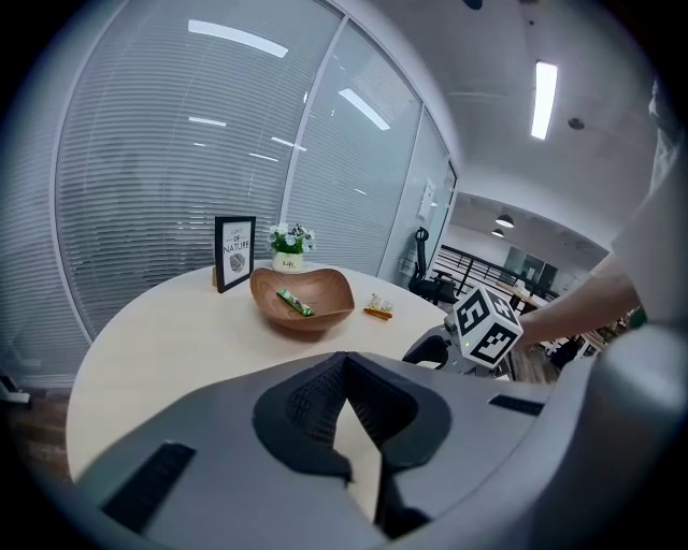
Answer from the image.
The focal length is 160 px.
Q: distance between the spot at pixel (406, 244) and the spot at pixel (314, 291), in meters?
=> 1.72 meters
What's the depth to the spot at pixel (406, 244), in meters?
=> 1.88 meters
closer one? the spot at pixel (409, 221) / the spot at pixel (235, 317)
=> the spot at pixel (235, 317)
Does the spot at pixel (314, 291) sit beyond the 0.3 meters mark from the camera?
=> yes
Of the spot at pixel (457, 173) and the spot at pixel (461, 229), which sits deeper in the scene?
=> the spot at pixel (461, 229)
Depth estimate for the spot at pixel (208, 316), please. Measure in meters.
=> 0.29 meters
